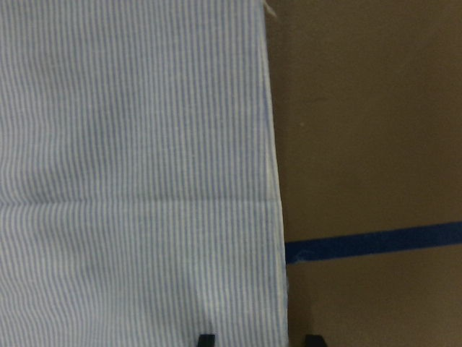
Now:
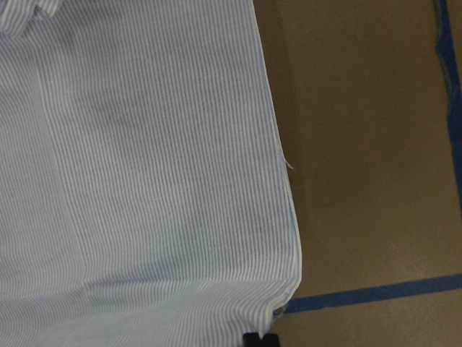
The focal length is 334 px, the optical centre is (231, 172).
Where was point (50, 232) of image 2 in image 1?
out of view
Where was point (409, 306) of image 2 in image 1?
[422, 258]
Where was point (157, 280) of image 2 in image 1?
[47, 201]
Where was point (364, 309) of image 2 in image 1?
[358, 259]
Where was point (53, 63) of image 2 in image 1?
out of view
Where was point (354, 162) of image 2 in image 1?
[363, 29]
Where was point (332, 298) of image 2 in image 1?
[312, 242]
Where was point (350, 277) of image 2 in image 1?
[342, 209]
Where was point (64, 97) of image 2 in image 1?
out of view
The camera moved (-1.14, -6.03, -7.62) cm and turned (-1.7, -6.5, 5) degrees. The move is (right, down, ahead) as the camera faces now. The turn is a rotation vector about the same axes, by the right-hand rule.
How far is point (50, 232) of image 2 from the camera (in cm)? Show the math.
Same point in image 1: out of view, so can't triangulate
Estimated depth ≈ 24.0 cm
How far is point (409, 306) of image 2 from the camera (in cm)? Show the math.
Same point in image 1: (422, 258)
Lens distortion: small
With the camera's turn undone = (422, 258) rotated by (1.7, 6.5, -5) degrees = (482, 234)
Disparity in x = 482 - 409 = 73 px
Pixels from centre = 482 - 231 = 251 px
Depth = (focal length * move right - pixels from centre * move ahead) / disparity = (334 * (-1.14) - 251 * (-7.62)) / 73 = (-380.76 - (-1912.62)) / 73 = 1531.86 / 73 = 21.0 cm
